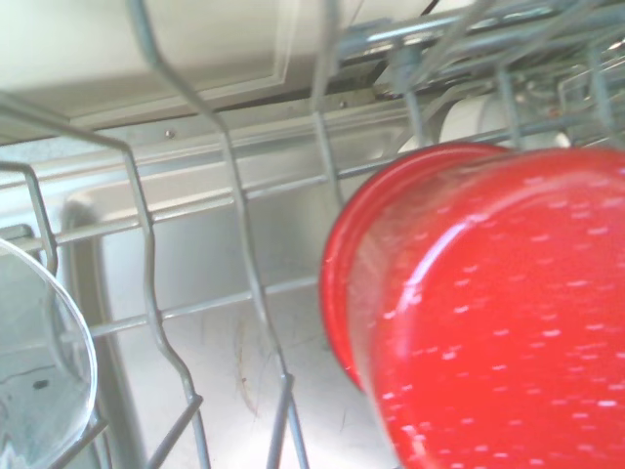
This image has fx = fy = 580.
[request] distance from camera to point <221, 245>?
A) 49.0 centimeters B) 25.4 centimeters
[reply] A) 49.0 centimeters
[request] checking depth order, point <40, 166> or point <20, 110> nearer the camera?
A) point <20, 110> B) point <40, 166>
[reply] B) point <40, 166>
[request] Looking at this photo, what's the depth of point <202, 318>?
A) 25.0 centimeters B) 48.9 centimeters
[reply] B) 48.9 centimeters
